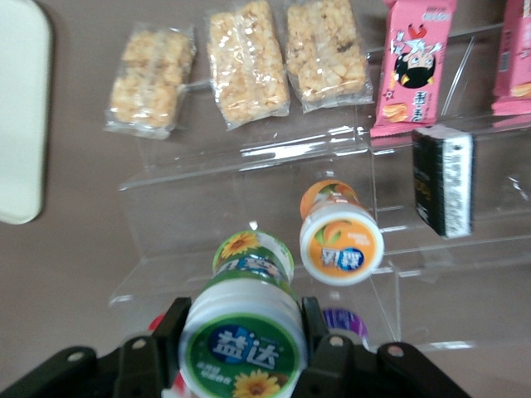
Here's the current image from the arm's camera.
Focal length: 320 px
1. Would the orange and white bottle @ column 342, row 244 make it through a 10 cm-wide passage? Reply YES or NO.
YES
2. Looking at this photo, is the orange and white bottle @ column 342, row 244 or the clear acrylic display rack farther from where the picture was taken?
the clear acrylic display rack
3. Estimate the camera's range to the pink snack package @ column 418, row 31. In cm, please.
25.8 cm
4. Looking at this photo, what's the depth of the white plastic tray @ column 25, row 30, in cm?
34.3 cm
